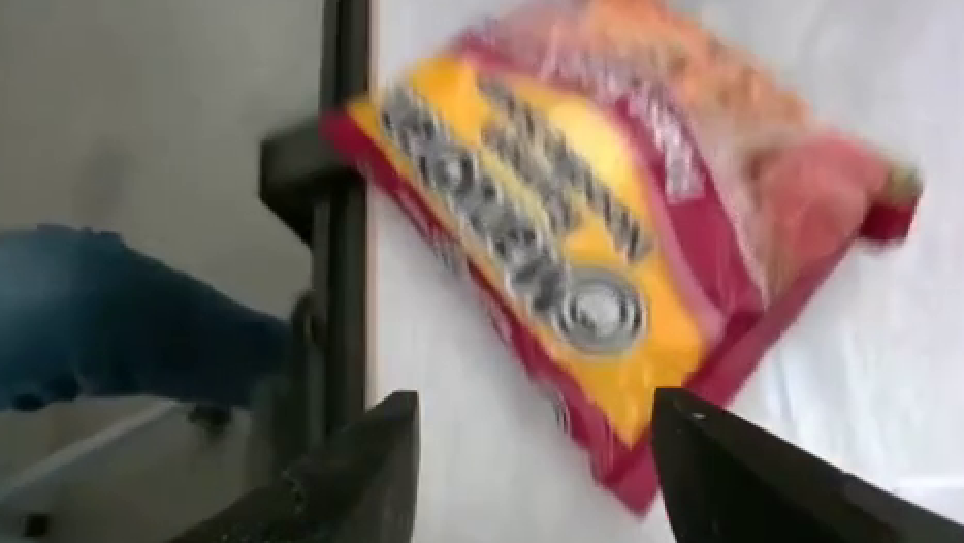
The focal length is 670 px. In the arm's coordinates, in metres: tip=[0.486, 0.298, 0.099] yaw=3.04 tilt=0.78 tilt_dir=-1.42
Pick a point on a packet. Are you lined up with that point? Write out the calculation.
Packet: pixel (601, 162)
Going straight down, the gripper lands at: (582, 478)
Error right in the image ≈ 0.014 m
Error up in the image ≈ 0.074 m
Image right, in the arm's axes = (cos(yaw), sin(yaw)) = (cos(3.04), sin(3.04)) = (-0.995, 0.101)
Image up, in the arm's axes = (-sin(yaw), cos(yaw)) = (-0.101, -0.995)
Move = error right * image right + error up * image up = 0.014 * (-0.995, 0.101) + 0.074 * (-0.101, -0.995) = (-0.021, -0.072) m
Target = tip + move = (0.486, 0.298) + (-0.021, -0.072) = (0.465, 0.226) m
Length of the move = sqrt((-0.021)^2 + (-0.072)^2) = 0.075 m
Lined up (within 0.02 m)? 0.075 >= 0.02, so no
